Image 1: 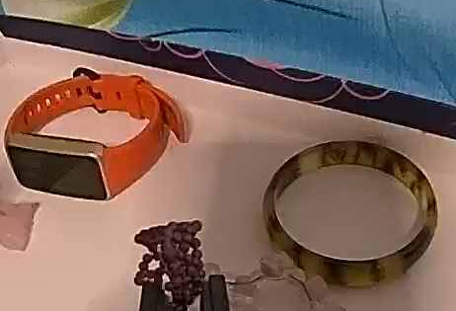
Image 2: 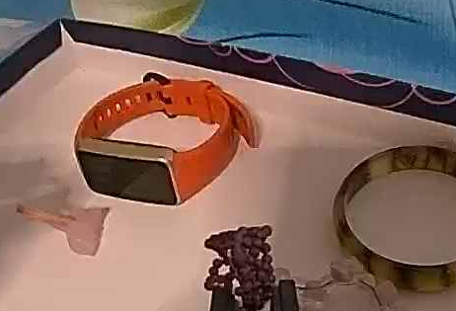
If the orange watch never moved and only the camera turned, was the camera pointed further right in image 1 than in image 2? yes
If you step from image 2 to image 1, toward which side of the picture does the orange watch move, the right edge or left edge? left edge
